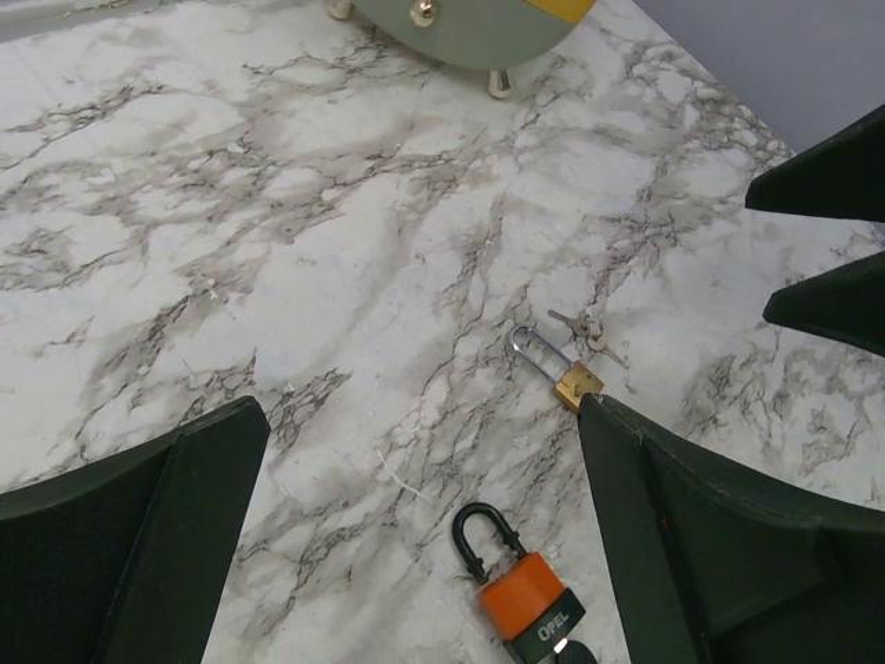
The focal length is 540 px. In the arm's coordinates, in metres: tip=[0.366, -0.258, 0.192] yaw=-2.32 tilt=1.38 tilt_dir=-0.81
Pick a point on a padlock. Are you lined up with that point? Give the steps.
Padlock: at (530, 607)
Going straight down, the gripper lands at: (347, 519)
Error right in the image ≈ 0.097 m
Error up in the image ≈ -0.045 m
Image right, in the arm's axes = (cos(yaw), sin(yaw)) = (cos(-2.32), sin(-2.32)) = (-0.681, -0.732)
Image up, in the arm's axes = (-sin(yaw), cos(yaw)) = (0.732, -0.681)
Move = error right * image right + error up * image up = 0.097 * (-0.681, -0.732) + (-0.045) * (0.732, -0.681) = (-0.099, -0.040) m
New position = tip + move = (0.366, -0.258) + (-0.099, -0.040) = (0.267, -0.298) m
Distance to move = sqrt((-0.099)^2 + (-0.040)^2) = 0.107 m
Lined up (within 0.02 m)? 0.107 >= 0.02, so no
